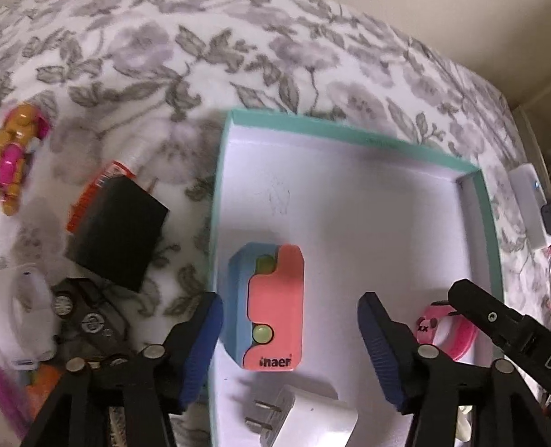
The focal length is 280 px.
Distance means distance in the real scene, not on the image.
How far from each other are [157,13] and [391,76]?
0.267 m

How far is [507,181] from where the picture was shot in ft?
0.880

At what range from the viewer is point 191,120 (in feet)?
0.609

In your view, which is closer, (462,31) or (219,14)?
(219,14)

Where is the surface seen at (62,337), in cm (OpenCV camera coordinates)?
(-13.3, 7.0, 12.4)

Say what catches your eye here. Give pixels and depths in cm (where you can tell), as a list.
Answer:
- white case [29, 319]
- toy car [86, 319]: 10.9 cm
- teal-rimmed white tray [335, 129]: 18.0 cm
- toy figurine [16, 156]
- orange tube [83, 207]: 13.4 cm
- blue-and-pink case [269, 307]: 14.0 cm

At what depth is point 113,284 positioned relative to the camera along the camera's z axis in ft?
0.471

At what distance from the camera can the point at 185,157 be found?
17.7 centimetres

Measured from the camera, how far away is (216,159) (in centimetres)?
18.2

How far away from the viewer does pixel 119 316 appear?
122 millimetres

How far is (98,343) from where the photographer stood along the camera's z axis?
10.6 centimetres

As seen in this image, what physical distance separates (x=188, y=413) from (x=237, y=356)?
0.055 m

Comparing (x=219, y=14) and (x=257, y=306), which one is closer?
(x=257, y=306)

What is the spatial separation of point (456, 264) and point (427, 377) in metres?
0.184

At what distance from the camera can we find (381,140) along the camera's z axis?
0.617 ft

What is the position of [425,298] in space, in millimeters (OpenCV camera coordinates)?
(113, 57, 185)

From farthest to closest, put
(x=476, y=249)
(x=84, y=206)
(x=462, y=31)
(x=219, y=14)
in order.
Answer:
(x=462, y=31) → (x=219, y=14) → (x=476, y=249) → (x=84, y=206)

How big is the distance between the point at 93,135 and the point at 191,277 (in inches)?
5.03
